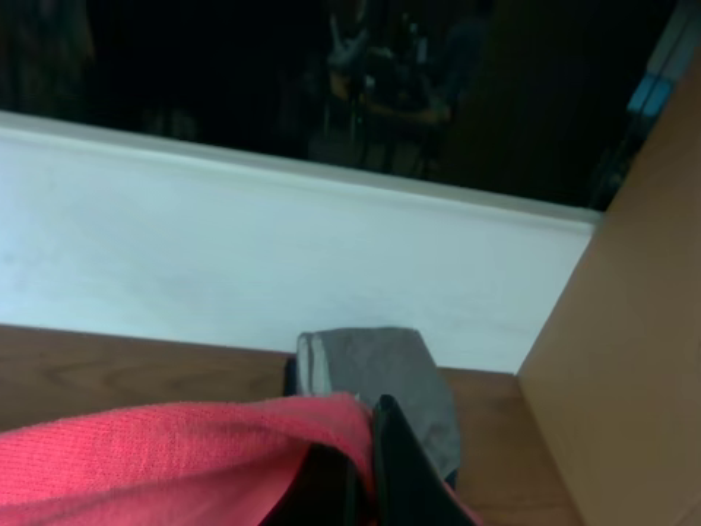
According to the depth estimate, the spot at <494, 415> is ninety-one centimetres from the camera.
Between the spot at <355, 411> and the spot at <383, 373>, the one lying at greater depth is the spot at <383, 373>.
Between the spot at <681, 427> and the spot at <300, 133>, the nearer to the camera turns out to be the spot at <681, 427>.
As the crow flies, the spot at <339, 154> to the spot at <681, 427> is sixty-three centimetres.
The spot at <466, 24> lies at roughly seventy-one centimetres from the camera.
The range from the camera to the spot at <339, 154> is eighty centimetres.
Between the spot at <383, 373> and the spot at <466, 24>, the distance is fifty-seven centimetres.
